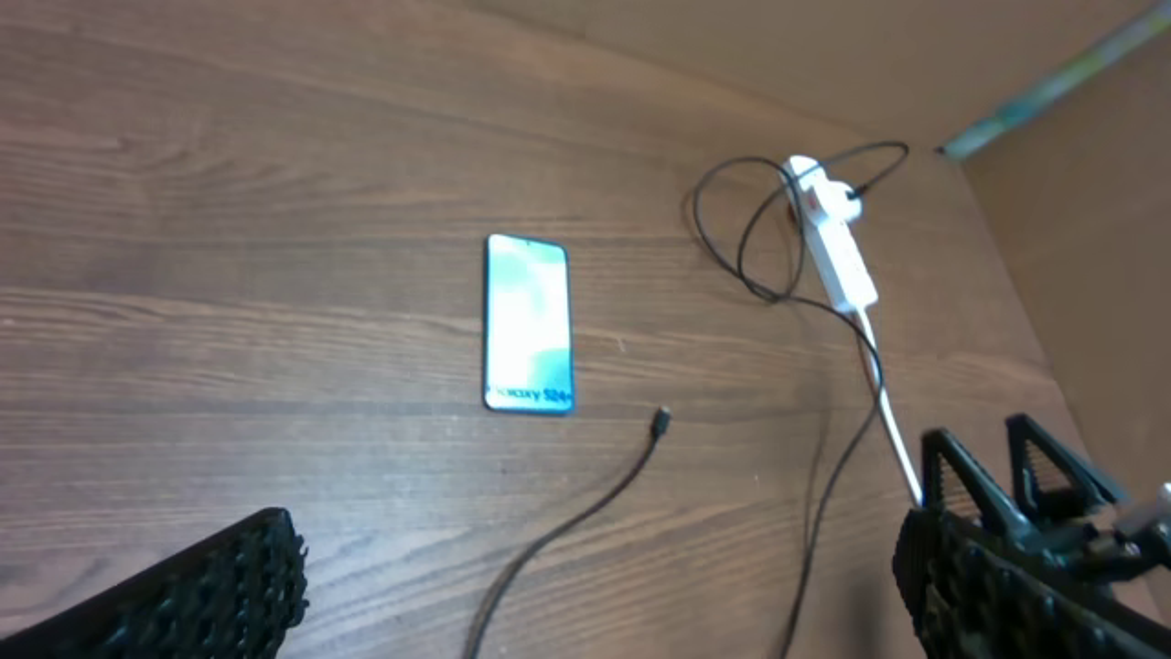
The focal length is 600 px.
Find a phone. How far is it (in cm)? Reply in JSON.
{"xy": [526, 264], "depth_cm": 52.3}
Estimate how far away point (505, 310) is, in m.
0.49
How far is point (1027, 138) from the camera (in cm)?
93.3
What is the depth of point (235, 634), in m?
0.08
